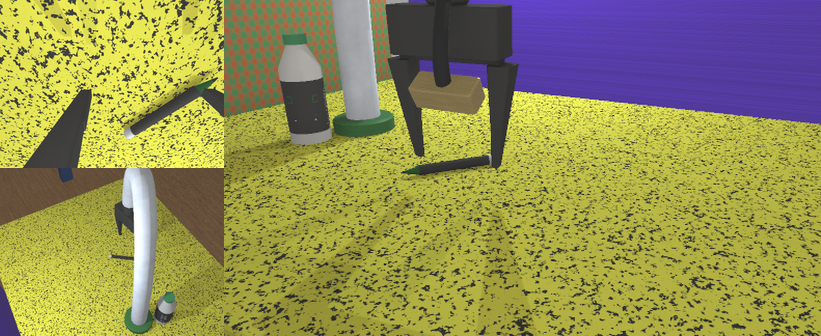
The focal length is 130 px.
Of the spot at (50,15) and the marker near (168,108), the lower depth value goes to the spot at (50,15).
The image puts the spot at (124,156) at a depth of 19.9 cm.
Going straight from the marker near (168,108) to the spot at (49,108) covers 13.0 cm.
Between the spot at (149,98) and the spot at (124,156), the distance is 11.9 cm.
